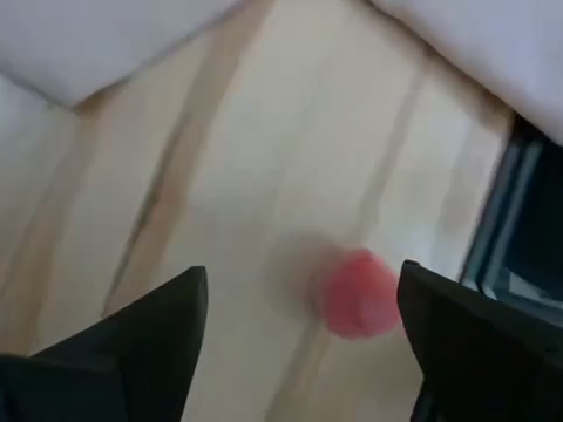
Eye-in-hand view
What's the camera depth reading for the spot at 90,311? Measure in cm. ~12.1cm
Range to the spot at 334,312? Measure in cm. ~15.2cm
depth of the spot at 319,232
Measure in cm. ~15.3cm
I need to know which of the spot at 442,344 and the spot at 333,93 is farther from the camera. the spot at 333,93
